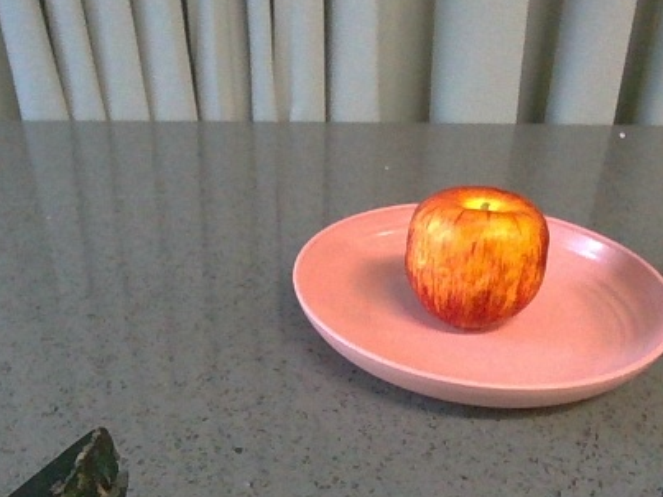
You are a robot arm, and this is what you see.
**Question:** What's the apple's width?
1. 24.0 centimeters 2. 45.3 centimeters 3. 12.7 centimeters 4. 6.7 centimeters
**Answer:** 4.

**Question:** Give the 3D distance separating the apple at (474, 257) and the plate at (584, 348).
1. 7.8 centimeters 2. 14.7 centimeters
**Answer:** 1.

